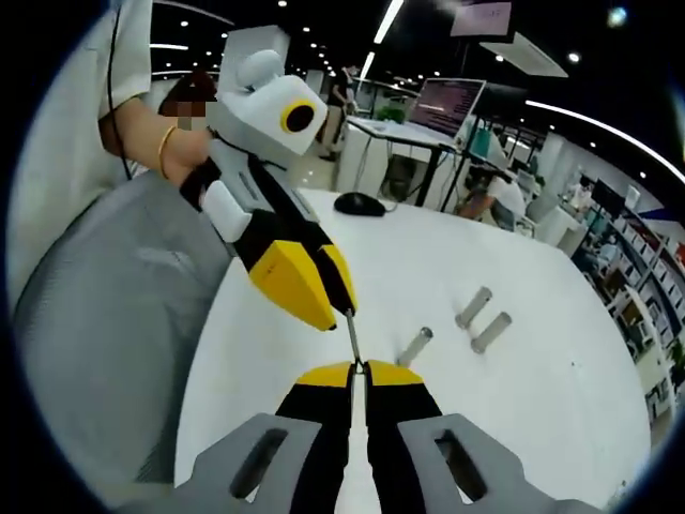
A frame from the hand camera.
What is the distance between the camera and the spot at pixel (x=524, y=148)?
approximately 13.3 ft
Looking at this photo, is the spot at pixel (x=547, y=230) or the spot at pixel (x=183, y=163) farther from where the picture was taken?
the spot at pixel (x=547, y=230)
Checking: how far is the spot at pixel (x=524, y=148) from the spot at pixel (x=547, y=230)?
approximately 11.5 ft
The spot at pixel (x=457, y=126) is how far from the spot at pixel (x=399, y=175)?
approximately 6.3 ft
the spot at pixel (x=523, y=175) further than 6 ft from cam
yes
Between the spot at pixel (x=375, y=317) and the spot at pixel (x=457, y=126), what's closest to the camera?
the spot at pixel (x=375, y=317)
